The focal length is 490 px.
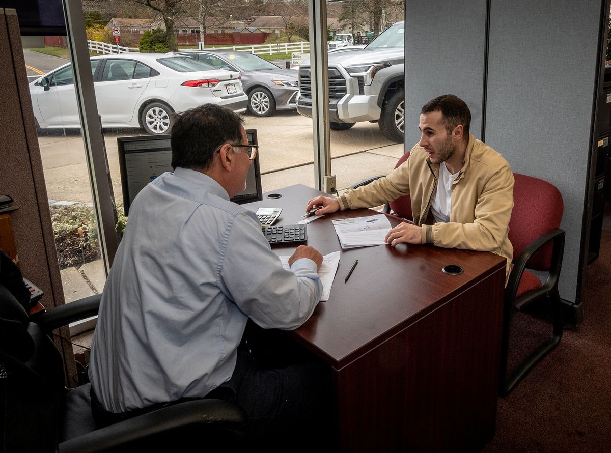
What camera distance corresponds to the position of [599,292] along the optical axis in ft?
9.55

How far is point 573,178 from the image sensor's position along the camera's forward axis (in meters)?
2.39

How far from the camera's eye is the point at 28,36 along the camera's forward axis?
217cm

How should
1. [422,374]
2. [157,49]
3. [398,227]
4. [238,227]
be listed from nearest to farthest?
[238,227] < [422,374] < [398,227] < [157,49]

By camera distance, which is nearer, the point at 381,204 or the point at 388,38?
the point at 381,204

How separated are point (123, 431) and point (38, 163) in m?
1.29

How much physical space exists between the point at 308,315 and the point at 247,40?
8.29 ft

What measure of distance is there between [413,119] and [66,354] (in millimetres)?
2322

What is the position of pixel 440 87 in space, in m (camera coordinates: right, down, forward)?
(0.80, -0.82, 2.89)

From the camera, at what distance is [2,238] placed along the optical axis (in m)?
1.84

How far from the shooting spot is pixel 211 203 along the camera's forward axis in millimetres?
1236

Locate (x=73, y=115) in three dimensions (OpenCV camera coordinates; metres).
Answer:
(-1.17, -0.56, 2.47)

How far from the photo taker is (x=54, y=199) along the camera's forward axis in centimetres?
271

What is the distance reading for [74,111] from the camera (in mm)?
2463

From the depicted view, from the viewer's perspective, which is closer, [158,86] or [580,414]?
[580,414]

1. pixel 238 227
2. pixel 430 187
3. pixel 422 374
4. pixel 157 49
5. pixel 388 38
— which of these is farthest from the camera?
pixel 388 38

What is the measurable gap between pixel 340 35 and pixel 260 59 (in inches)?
24.7

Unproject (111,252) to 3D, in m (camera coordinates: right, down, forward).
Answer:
(-1.05, 0.14, 2.66)

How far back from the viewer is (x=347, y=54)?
3797 millimetres

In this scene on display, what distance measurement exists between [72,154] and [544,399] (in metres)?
2.54

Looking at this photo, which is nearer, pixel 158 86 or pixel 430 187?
pixel 430 187

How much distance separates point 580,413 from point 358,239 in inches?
45.9

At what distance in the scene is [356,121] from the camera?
404 cm
